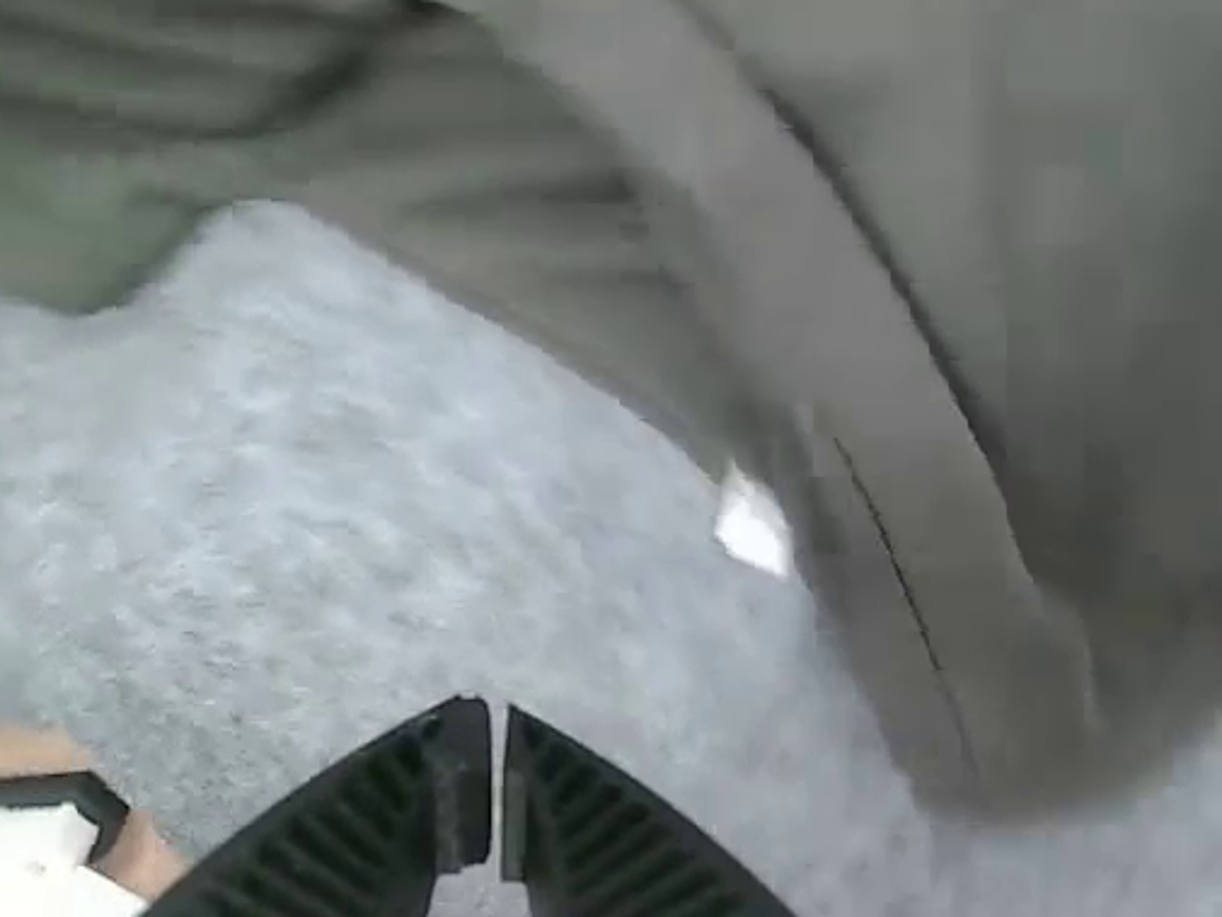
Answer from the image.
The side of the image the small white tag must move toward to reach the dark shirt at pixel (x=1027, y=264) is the right.
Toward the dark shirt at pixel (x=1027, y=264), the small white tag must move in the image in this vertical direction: up.
